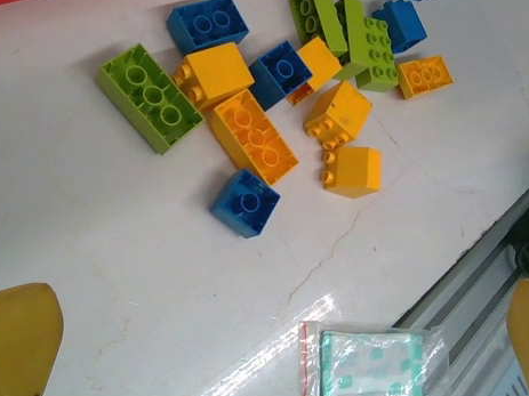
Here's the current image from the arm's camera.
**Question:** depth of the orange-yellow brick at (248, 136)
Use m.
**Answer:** 0.302 m.

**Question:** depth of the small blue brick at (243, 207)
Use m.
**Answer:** 0.284 m.

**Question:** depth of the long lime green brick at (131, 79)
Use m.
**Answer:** 0.285 m.

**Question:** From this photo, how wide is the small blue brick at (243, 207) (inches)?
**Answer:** 1.4 in.

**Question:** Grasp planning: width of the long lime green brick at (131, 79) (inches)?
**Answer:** 1.4 in.

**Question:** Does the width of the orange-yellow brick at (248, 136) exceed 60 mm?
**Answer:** No.

